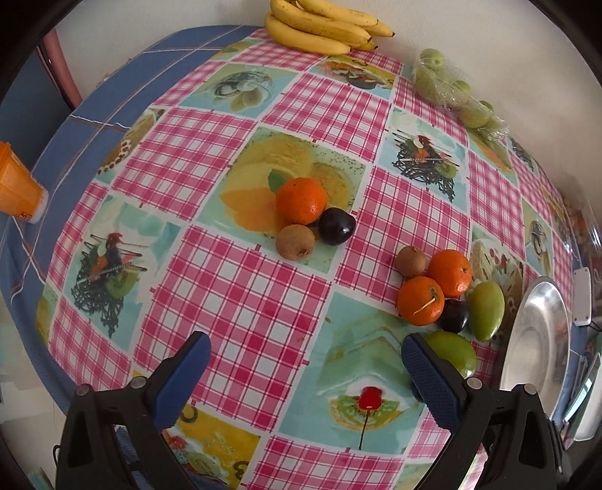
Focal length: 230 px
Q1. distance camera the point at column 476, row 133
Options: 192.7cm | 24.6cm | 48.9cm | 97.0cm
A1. 24.6cm

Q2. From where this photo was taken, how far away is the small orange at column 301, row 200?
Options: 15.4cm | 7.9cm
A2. 15.4cm

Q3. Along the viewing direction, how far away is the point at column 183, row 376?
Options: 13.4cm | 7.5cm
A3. 7.5cm

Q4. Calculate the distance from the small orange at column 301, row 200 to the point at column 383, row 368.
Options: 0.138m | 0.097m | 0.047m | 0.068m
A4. 0.138m

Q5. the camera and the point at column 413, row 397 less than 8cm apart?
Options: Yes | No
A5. No

